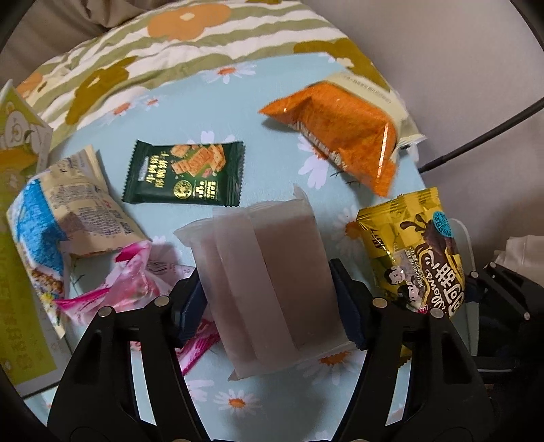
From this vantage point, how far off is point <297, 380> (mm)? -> 105 millimetres from the camera.
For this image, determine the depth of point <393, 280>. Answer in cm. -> 10.7 centimetres.
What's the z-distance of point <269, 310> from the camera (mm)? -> Depth: 93 millimetres.
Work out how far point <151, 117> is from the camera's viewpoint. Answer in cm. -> 14.9 centimetres or so.
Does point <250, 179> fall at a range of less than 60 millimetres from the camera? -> Nope.
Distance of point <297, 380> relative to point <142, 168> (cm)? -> Looks like 18.3 centimetres.
